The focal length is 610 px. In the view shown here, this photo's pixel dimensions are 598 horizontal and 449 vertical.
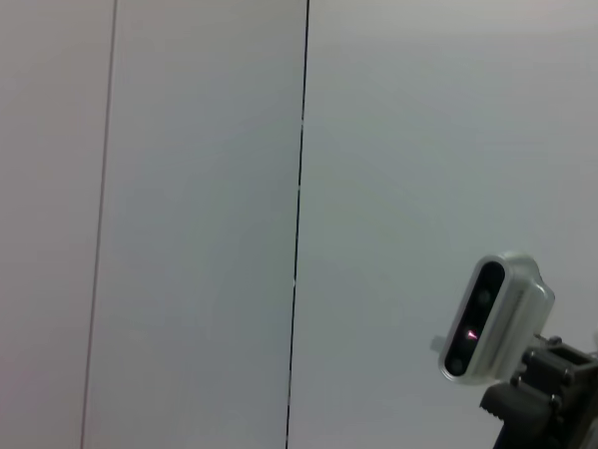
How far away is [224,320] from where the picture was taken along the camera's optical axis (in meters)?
0.651

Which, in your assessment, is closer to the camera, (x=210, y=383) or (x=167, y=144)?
(x=167, y=144)

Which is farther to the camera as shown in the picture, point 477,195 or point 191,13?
point 477,195

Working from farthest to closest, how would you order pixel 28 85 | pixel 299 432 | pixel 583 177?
pixel 299 432 → pixel 583 177 → pixel 28 85

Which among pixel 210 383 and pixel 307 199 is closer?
pixel 210 383

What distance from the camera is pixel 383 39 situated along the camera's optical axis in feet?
2.669

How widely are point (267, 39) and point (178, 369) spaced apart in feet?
1.321

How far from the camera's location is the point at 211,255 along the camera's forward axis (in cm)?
62.4

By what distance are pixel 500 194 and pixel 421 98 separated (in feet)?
0.520

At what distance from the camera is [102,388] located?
0.472 m

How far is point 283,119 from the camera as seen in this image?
0.783 meters

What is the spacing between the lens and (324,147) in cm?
82.8

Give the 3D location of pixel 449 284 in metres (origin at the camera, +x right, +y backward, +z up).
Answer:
(0.188, -0.764, -0.075)

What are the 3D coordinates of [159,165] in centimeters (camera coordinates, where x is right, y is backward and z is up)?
(-12.4, -53.8, 5.3)

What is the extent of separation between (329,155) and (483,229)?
22.2 cm

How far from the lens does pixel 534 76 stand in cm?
75.0

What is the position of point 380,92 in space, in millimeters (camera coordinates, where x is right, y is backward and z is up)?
(108, -810, 175)

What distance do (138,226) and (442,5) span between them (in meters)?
0.510

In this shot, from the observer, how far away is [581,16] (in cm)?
73.8

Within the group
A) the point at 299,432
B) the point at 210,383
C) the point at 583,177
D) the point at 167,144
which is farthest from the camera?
the point at 299,432

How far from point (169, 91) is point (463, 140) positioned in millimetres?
392

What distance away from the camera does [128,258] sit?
1.639ft

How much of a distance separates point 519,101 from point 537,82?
3.0cm
